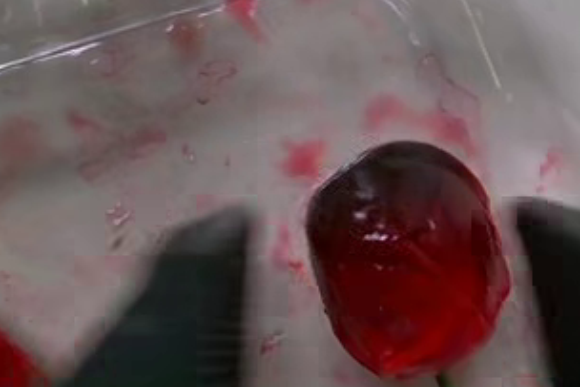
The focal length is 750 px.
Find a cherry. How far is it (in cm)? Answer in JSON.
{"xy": [405, 258], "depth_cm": 9.1}
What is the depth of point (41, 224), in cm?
11.7
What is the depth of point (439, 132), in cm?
12.3
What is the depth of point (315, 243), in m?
0.097
